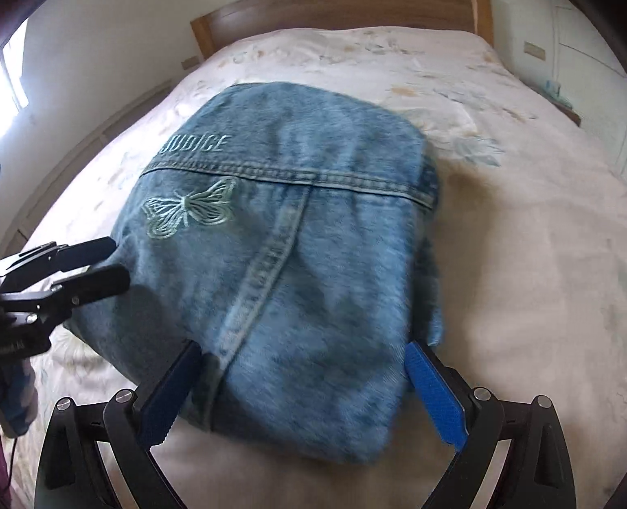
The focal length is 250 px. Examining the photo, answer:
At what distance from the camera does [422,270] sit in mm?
138

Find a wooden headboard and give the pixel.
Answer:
(332, 16)

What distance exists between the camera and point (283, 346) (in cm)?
11.1

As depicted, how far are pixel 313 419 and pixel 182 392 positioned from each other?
5.8 cm

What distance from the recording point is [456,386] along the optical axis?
6.6 centimetres

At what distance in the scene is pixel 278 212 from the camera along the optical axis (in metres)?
0.156

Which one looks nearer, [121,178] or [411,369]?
[411,369]

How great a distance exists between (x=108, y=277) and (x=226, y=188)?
0.334 feet

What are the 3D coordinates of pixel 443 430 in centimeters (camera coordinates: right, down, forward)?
(4.5, 5.9, 6.1)

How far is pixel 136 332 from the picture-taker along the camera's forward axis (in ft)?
0.401

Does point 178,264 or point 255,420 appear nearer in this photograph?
point 255,420

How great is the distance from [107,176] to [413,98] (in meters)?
0.669

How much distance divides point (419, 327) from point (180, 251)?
148 millimetres

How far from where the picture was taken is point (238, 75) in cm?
71.9

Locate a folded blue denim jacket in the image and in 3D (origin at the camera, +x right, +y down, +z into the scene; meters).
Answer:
(311,194), at (-0.001, -0.039, 0.161)

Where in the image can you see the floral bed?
(534, 256)

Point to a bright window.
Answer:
[9,81]

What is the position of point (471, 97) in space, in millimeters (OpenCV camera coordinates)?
(290, -292, 327)

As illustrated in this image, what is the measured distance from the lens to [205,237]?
0.148 m

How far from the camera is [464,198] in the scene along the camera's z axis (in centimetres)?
17.3

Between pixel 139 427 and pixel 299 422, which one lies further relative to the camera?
pixel 299 422
